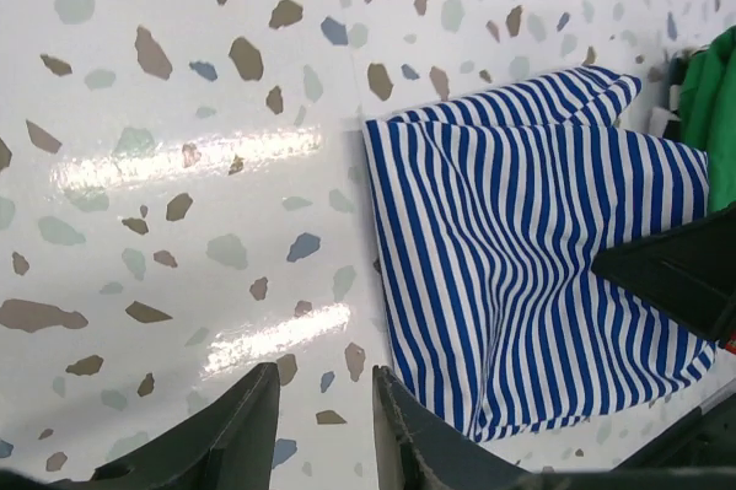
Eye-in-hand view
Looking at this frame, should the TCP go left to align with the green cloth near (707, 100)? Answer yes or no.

No.

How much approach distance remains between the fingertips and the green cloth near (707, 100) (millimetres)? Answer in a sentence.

Along where the gripper points, the separation between its tips and the green cloth near (707, 100) is 238 mm.

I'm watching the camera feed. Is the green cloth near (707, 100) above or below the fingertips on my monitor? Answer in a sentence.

In the photo, the green cloth near (707, 100) is above the fingertips.

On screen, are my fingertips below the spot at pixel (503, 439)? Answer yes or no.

No.

